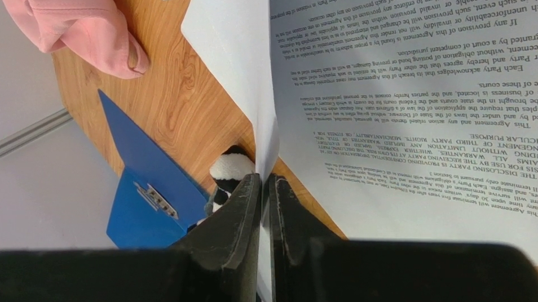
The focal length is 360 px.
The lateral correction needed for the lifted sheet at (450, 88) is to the right.
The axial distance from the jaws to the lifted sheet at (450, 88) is 6 cm.
